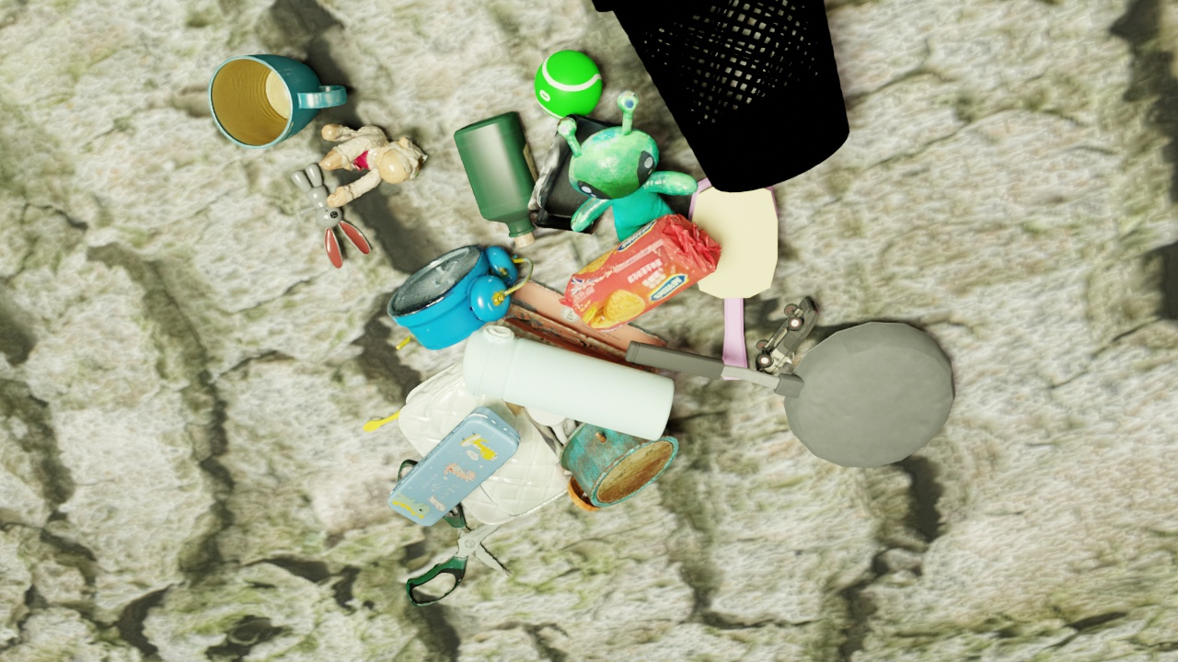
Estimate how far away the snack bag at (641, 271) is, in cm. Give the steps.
Endpoints: (574, 313), (705, 231)
Physical size ≈ 15.4 cm
Apparent size = sqrt((705 - 574)^2 + (313 - 231)^2) = 155 px
Focal length ≈ 840 px
Distance from the camera = focal length * physical size / apparent size = 840 * 15.4 / 155 = 83.5 cm
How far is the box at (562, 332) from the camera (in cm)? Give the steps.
Endpoints: (511, 296), (663, 346)
Physical size ≈ 17.4 cm
Apparent size = sqrt((663 - 511)^2 + (346 - 296)^2) = 160 px
Distance from the camera = focal length * physical size / apparent size = 840 * 17.4 / 160 = 91.3 cm
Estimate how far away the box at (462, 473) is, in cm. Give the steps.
Endpoints: (404, 516), (506, 420)
Physical size ≈ 15.1 cm
Apparent size = sqrt((506 - 404)^2 + (516 - 420)^2) = 140 px
Distance from the camera = focal length * physical size / apparent size = 840 * 15.1 / 140 = 90.6 cm
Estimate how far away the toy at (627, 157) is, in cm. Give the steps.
Endpoints: (563, 118), (628, 236)
Physical size ≈ 13.0 cm
Apparent size = sqrt((628 - 563)^2 + (236 - 118)^2) = 135 px
Distance from the camera = focal length * physical size / apparent size = 840 * 13.0 / 135 = 80.9 cm
